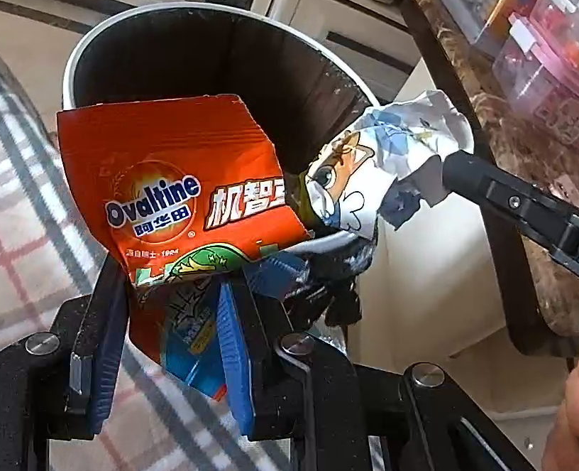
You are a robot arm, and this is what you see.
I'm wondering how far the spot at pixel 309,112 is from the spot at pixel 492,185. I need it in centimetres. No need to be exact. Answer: 18 centimetres
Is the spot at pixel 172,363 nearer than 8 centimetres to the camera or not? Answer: No
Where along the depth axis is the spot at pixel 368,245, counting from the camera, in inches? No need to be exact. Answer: 9 inches
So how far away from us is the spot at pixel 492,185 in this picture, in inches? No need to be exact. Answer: 7 inches
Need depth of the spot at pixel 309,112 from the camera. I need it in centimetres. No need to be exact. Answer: 33 centimetres
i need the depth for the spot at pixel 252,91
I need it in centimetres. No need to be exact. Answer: 34 centimetres
